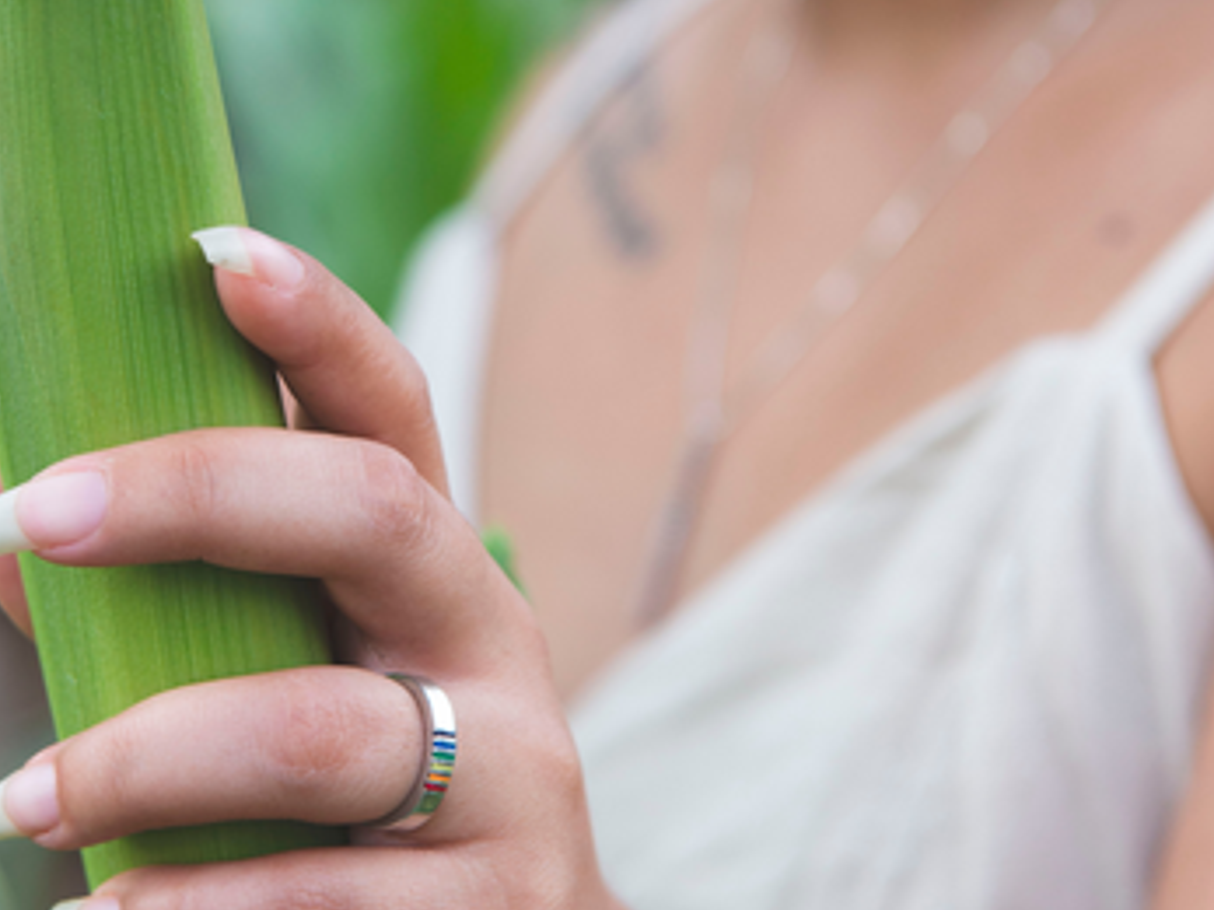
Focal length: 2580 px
the silver band ring seen at (432, 757) range from camera (centimeters): 34
the spot at (236, 705) z distance from camera (centimeters): 32
spatial distance the spot at (92, 775) to the silver band ring seen at (432, 757) (centimeters): 4
depth at the spot at (36, 124) (centimeters): 32
